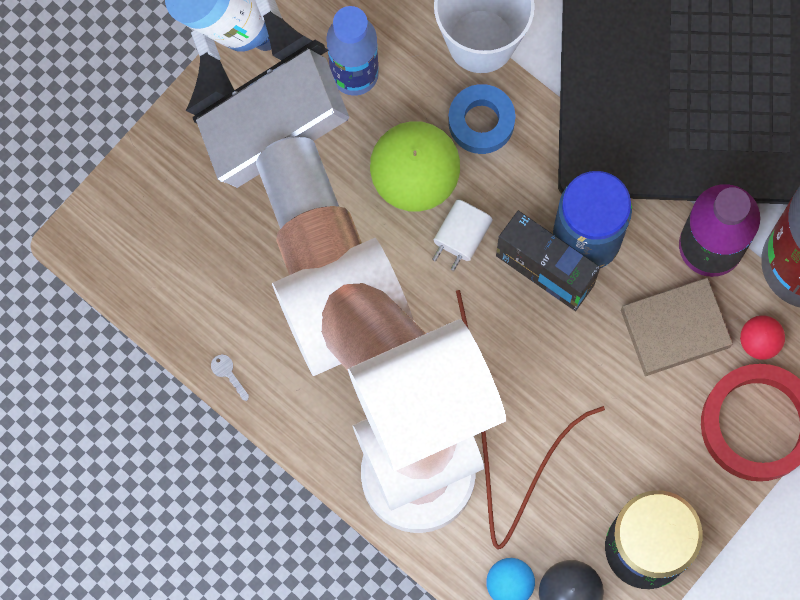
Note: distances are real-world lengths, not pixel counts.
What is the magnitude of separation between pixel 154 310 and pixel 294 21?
304 mm

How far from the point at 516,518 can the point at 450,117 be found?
0.37 m

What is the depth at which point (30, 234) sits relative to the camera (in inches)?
107.81

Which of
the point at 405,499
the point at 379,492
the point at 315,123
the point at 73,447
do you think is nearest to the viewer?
the point at 315,123

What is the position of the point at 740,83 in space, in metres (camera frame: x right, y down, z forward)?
(0.314, -0.200, 2.074)

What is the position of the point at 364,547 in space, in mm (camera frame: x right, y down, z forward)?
(-42, 292, 2651)

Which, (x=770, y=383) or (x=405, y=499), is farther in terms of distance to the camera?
(x=770, y=383)

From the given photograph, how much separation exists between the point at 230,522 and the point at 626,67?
85.6 centimetres

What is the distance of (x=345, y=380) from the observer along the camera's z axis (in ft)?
6.66

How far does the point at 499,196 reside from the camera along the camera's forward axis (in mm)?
2066

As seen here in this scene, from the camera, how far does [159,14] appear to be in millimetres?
2799

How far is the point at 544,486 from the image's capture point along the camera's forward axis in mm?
2007

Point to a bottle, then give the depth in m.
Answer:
(353, 51), 1.982 m

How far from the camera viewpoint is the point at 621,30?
2.09 m

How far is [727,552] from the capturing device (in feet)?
6.54

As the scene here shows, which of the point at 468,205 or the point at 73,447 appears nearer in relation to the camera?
the point at 468,205

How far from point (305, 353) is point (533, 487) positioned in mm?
429

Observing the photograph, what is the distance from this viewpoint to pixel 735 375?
2003 mm
